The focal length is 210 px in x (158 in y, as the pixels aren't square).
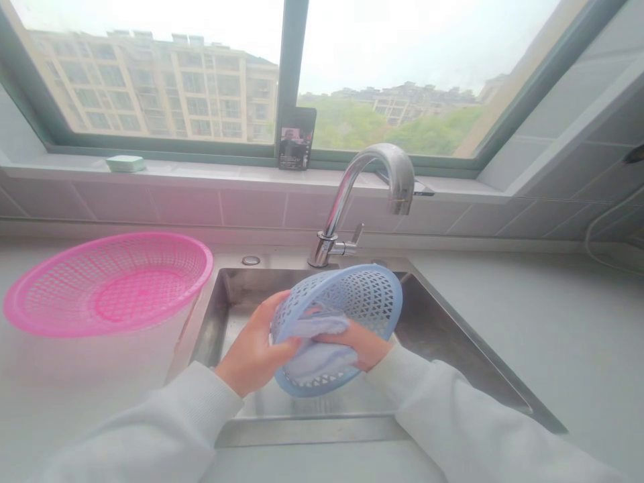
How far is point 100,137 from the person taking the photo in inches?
16.74

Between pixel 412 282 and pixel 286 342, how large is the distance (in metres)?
0.40

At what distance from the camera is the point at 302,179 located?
0.48 meters

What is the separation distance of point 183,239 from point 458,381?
49.6cm

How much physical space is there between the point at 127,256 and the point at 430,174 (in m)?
0.82

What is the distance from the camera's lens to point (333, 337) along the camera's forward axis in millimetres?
276

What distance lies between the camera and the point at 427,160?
66.4 centimetres

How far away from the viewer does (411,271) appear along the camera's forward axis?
22.17 inches

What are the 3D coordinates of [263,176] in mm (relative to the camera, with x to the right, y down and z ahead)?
(-132, -194, 464)

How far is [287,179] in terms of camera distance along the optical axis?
47.2 cm

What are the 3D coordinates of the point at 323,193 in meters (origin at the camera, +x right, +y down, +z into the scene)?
(0.000, -0.145, 0.500)

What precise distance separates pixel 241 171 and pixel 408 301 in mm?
566

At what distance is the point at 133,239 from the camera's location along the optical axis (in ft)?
1.23

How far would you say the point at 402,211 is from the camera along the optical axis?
244 millimetres

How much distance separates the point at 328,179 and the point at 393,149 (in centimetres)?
26.8

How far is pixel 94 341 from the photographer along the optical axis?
0.841ft

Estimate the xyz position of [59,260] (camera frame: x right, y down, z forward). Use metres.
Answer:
(-0.447, 0.043, 0.283)
